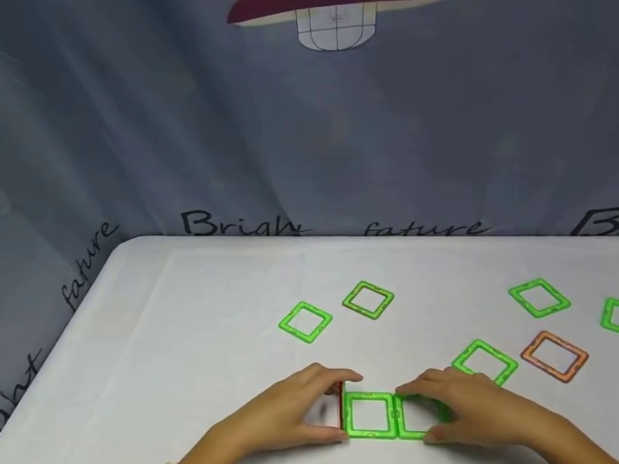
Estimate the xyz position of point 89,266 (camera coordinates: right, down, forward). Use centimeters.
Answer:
(-35.9, 6.3, 65.5)

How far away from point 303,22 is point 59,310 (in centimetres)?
52.2

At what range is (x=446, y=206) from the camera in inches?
23.96

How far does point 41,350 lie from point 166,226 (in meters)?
0.277

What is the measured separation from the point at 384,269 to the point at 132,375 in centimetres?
37.8

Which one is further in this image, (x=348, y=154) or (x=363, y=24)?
(x=348, y=154)

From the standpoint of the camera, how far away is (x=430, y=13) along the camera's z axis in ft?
1.361

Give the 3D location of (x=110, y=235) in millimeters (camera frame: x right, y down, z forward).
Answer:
(-349, 7, 707)

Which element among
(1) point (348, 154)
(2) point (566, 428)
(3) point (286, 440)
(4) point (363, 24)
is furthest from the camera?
(1) point (348, 154)

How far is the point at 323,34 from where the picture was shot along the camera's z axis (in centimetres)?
43.1

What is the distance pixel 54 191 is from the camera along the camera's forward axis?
0.560 m

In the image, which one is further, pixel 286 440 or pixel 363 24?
pixel 363 24

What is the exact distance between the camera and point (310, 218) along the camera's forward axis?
642 mm

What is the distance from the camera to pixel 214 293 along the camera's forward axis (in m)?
0.593

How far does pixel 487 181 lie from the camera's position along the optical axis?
0.573m

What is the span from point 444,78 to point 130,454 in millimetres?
568

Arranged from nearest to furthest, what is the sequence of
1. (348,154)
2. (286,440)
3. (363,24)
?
1. (286,440)
2. (363,24)
3. (348,154)

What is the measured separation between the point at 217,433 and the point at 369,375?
0.188 metres

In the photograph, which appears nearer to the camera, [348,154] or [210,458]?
[210,458]

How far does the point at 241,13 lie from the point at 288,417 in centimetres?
43.1

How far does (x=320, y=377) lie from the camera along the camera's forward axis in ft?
1.360

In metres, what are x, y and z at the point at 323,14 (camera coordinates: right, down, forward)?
(0.013, -0.232, 0.420)

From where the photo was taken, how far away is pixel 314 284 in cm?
59.3
